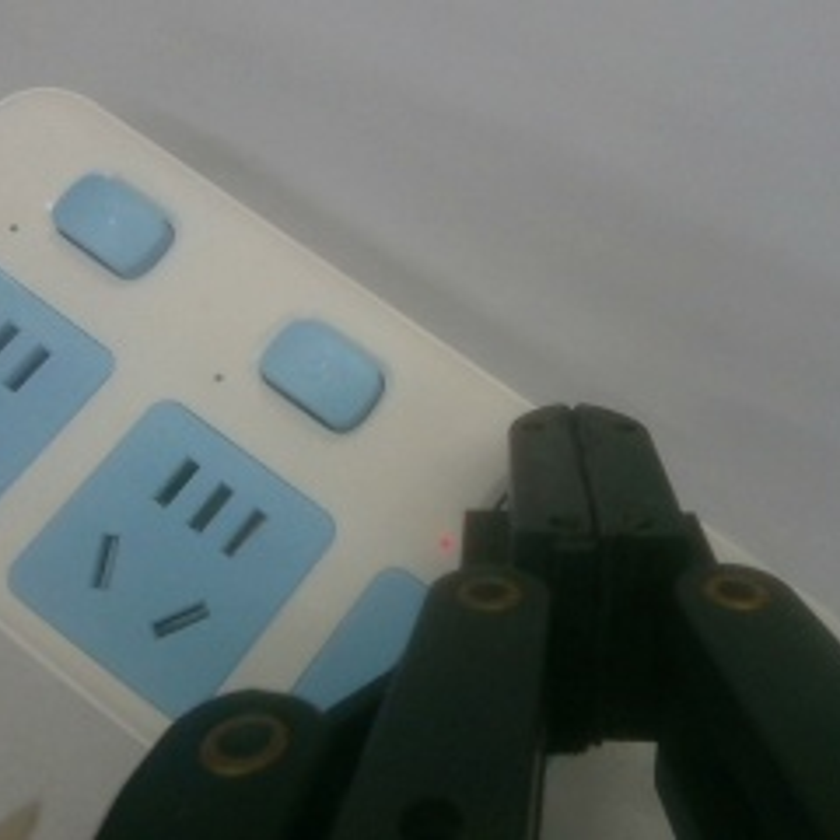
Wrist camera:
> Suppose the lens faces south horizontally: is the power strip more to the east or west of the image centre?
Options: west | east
east
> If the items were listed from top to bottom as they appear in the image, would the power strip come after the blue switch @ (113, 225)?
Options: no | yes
yes
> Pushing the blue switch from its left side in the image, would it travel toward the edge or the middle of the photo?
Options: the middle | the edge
the middle
